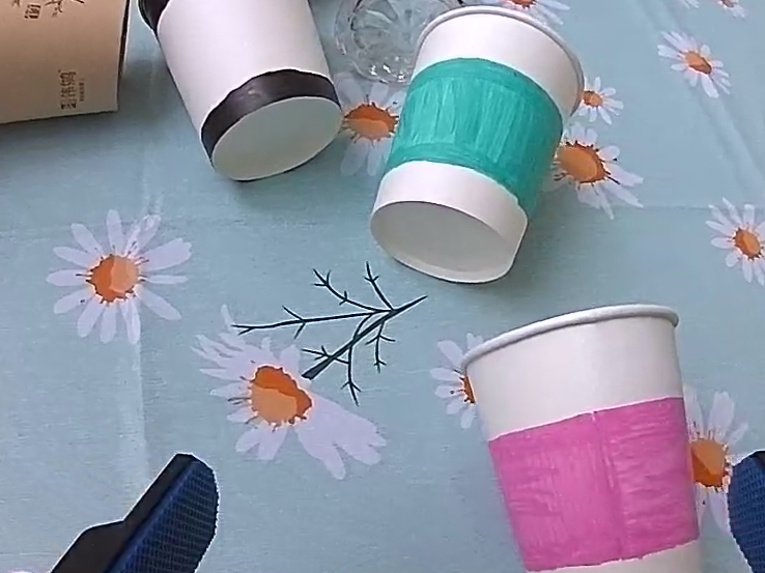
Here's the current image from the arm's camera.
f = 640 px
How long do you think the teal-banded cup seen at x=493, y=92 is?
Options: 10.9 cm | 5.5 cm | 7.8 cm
10.9 cm
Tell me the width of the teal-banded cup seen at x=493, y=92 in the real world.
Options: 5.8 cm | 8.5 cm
5.8 cm
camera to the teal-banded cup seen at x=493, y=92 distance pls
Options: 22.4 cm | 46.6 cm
22.4 cm
